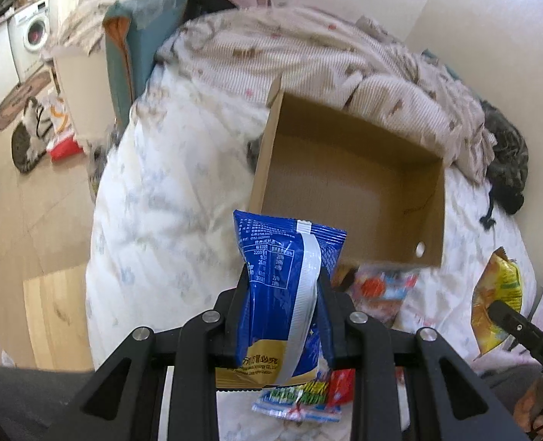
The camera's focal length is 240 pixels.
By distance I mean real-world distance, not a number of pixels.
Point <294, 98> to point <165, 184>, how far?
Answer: 21.9 cm.
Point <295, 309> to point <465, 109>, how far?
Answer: 83.1 cm.
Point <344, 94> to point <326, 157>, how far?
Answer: 24.7 cm.
